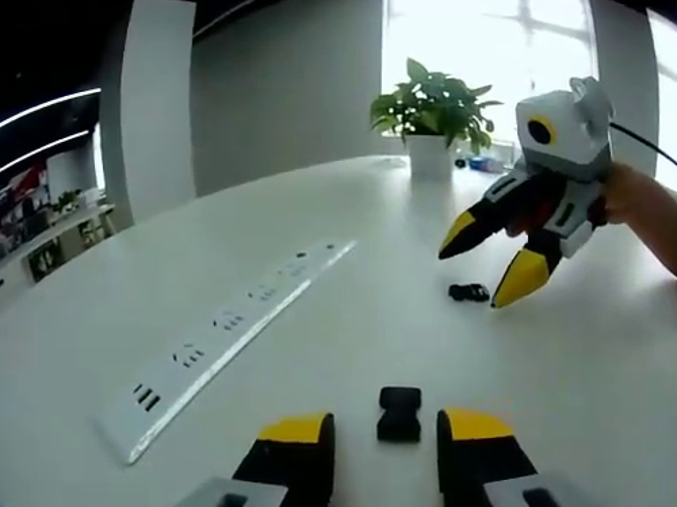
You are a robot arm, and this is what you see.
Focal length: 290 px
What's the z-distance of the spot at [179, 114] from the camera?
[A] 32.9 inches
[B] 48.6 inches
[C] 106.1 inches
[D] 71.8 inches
[D] 71.8 inches
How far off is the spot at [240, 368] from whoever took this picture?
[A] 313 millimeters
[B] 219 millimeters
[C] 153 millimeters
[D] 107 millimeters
[C] 153 millimeters
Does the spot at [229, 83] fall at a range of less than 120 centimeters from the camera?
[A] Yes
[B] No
[B] No
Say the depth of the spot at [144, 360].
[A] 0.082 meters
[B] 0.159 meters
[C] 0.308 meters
[B] 0.159 meters
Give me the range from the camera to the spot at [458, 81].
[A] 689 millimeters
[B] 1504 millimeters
[A] 689 millimeters
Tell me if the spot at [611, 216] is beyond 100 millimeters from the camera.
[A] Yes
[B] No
[A] Yes
